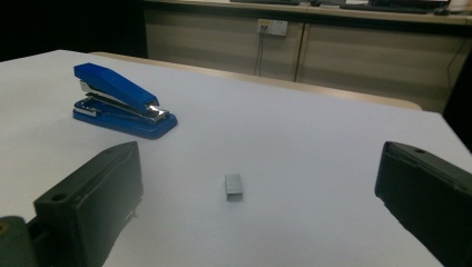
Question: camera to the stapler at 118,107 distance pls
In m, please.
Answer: About 0.287 meters.

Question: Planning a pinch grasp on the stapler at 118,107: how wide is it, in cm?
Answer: About 5.9 centimeters.

